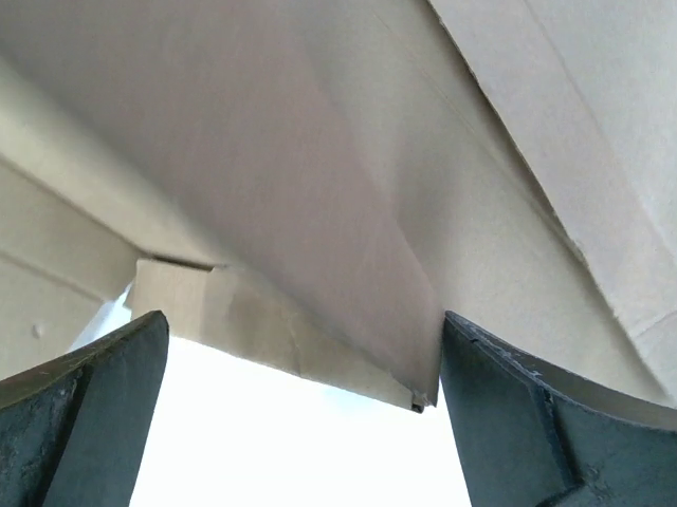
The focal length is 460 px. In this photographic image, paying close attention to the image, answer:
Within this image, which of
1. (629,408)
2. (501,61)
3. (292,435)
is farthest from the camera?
(292,435)

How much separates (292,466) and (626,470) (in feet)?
0.547

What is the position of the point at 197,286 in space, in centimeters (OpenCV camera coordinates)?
(-5.4, 1.3, 17.1)

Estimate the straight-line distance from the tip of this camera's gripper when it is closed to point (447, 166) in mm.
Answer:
86

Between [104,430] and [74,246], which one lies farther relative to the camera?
[74,246]

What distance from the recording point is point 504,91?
6.81 inches

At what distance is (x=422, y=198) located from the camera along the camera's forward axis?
18.5 cm

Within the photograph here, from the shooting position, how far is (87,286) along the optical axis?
0.173m

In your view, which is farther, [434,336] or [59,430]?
[434,336]

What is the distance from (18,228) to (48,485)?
112mm

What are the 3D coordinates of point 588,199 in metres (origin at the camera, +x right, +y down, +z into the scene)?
(0.092, -0.020, 0.173)

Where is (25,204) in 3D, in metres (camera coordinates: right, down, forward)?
(-0.111, -0.017, 0.155)

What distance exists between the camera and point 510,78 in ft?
0.565

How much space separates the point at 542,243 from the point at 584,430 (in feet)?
0.404

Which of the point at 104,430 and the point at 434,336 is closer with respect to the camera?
the point at 104,430

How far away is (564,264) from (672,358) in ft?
0.160

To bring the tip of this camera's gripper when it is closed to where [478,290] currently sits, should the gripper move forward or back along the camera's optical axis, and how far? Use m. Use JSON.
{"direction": "forward", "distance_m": 0.038}

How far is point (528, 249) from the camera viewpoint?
0.602 feet

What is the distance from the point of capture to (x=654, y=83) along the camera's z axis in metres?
0.169

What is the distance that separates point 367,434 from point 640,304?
0.118 m

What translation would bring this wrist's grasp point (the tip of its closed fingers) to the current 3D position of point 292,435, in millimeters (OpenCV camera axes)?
(-8, 60, 53)

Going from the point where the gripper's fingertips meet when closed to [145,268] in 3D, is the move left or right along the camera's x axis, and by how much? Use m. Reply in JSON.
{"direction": "left", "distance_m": 0.066}

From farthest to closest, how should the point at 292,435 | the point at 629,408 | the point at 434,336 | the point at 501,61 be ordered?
the point at 292,435
the point at 501,61
the point at 434,336
the point at 629,408

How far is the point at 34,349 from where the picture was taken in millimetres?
165

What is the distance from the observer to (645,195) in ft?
0.563

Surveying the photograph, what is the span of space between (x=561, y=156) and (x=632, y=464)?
0.136m

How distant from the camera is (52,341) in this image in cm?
16.9
